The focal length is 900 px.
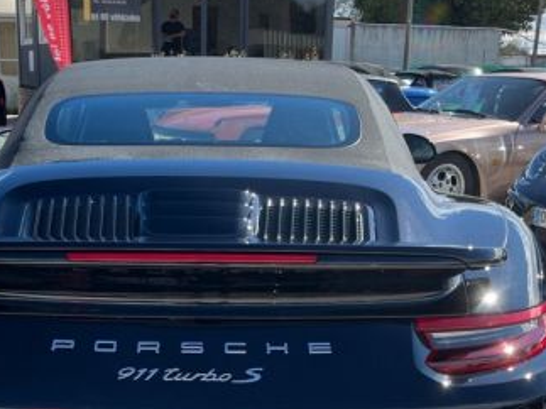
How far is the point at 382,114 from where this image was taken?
3.20 meters

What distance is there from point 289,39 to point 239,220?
19265 millimetres

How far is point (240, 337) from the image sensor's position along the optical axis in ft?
6.17

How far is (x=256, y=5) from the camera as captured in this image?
67.6 ft

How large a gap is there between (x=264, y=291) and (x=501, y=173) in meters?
6.93

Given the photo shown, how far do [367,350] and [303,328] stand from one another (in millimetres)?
142

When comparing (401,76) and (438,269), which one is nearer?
(438,269)

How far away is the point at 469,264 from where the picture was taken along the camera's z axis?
77.4 inches

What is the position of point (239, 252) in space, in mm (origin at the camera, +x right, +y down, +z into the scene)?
(-73, 104, 1926)

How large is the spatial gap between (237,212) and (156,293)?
1.15ft

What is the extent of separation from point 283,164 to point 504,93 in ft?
24.0

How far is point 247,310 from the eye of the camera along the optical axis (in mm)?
1902

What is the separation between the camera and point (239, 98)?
3133mm

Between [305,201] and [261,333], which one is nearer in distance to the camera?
[261,333]

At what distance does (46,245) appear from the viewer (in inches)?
74.7

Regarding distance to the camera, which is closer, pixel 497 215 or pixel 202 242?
pixel 202 242

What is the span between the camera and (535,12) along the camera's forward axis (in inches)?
1968

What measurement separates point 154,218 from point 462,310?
729mm

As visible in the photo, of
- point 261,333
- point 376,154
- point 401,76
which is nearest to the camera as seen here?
point 261,333

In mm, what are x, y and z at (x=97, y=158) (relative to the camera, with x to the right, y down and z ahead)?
(-498, -131, 2549)

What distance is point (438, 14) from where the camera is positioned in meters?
49.9

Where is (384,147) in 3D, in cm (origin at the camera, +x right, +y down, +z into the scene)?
(34, -17, 286)

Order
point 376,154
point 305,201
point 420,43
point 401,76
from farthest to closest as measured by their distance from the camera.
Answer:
point 420,43 → point 401,76 → point 376,154 → point 305,201
